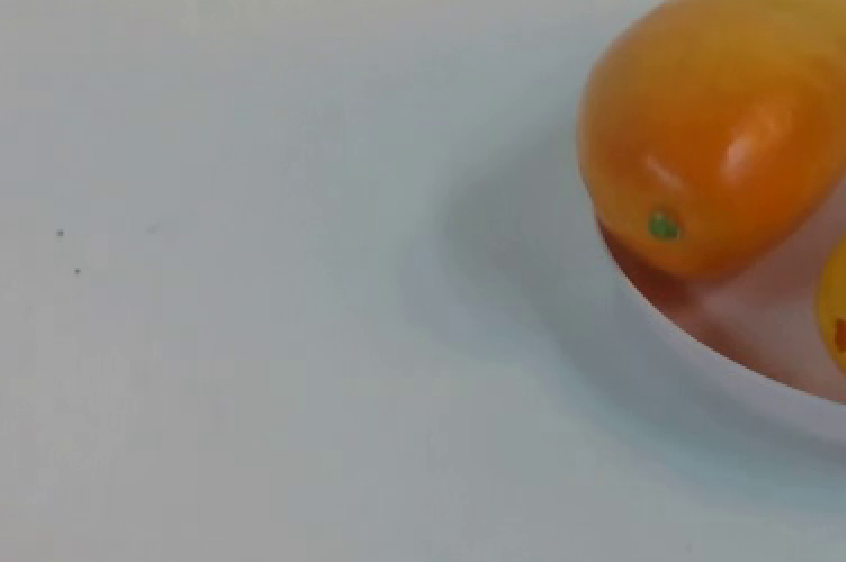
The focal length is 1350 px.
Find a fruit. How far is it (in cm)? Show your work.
Position in the image: (739, 97)
Opposite edges: (647, 16), (825, 194)
Size in the image = sqrt((825 - 647)^2 + (194 - 16)^2) = 252 px
Real size ≈ 6.1 cm
Depth = focal length * real size / size in the image = 1350 * 6.1 / 252 = 32.7 cm
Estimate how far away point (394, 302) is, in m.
0.352
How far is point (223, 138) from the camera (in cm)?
42.5
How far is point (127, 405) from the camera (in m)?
0.333
